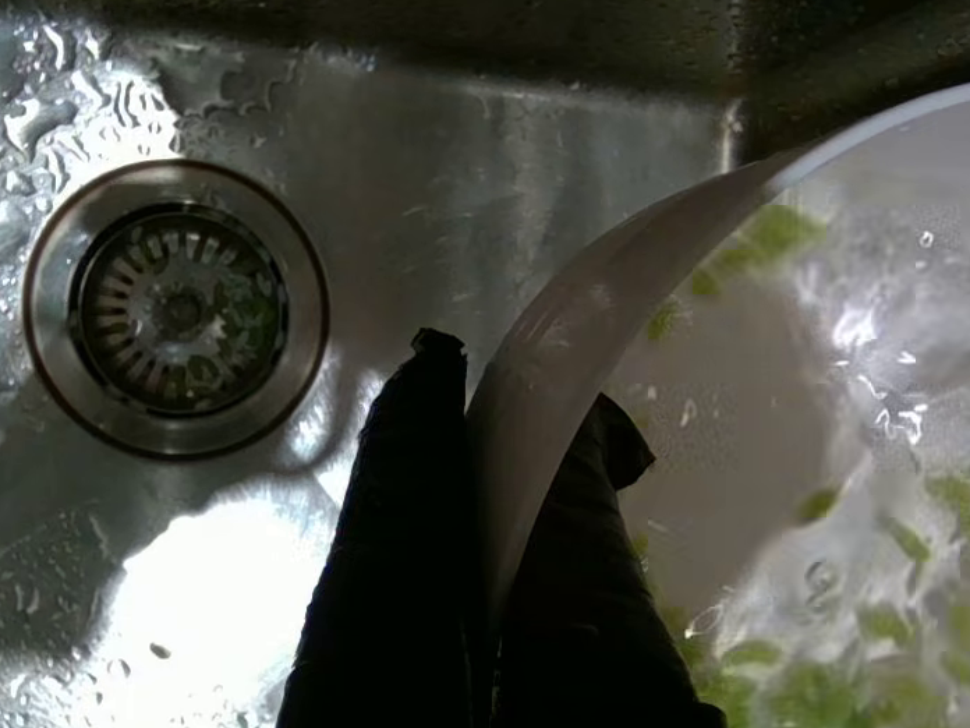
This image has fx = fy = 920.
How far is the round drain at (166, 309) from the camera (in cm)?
35.2
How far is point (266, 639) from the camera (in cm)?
38.8
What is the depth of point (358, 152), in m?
0.36
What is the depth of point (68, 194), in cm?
33.8
